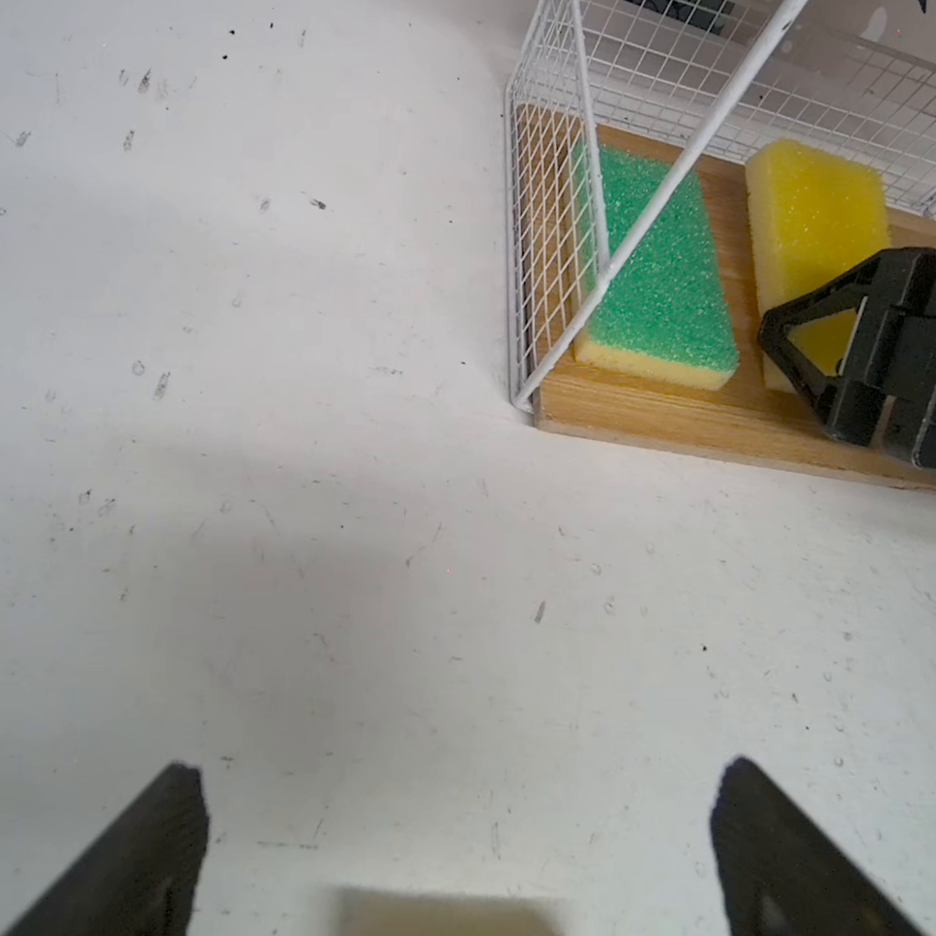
Prompt: Sorting detections by x descending, would the green sponge @ (x=656, y=332) come after or before an object sitting exactly at the image centre?
(1) after (2) before
Response: (2)

Prompt: To remove the yellow sponge @ (x=817, y=195) from the shot by discarding one half, left or right, which half goes?
(1) right (2) left
Response: (1)

Prompt: Claim one: the yellow sponge @ (x=817, y=195) sits left of the green sponge @ (x=656, y=332). Claim two: the yellow sponge @ (x=817, y=195) sits right of the green sponge @ (x=656, y=332). Which claim is false, the first claim or the second claim?
(1) the first claim (2) the second claim
Response: (1)

